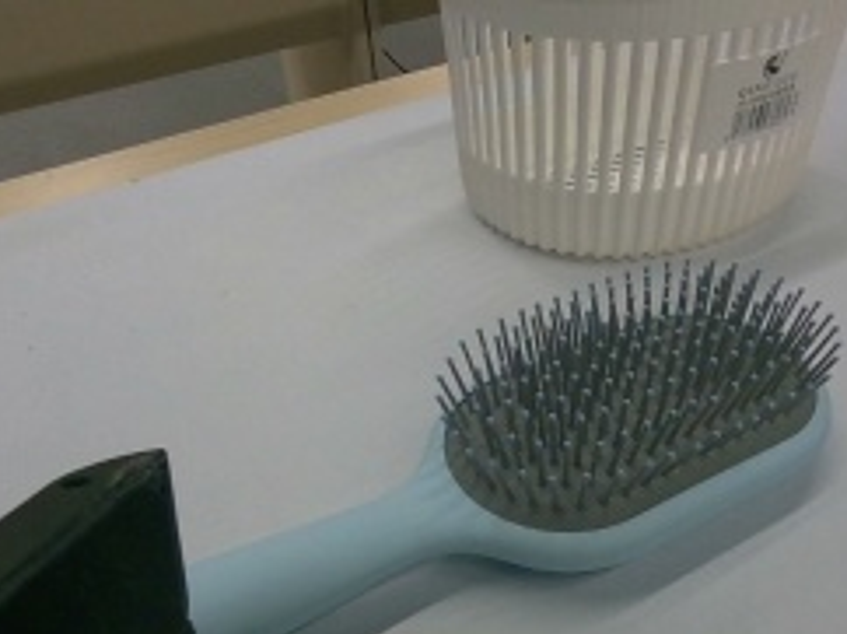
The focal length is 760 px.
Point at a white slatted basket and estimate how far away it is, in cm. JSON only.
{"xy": [635, 103], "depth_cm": 24.3}
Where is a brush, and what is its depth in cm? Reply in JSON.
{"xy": [635, 404], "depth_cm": 20.3}
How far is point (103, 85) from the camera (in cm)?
147.7
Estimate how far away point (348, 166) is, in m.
0.37
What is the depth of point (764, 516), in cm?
20.9
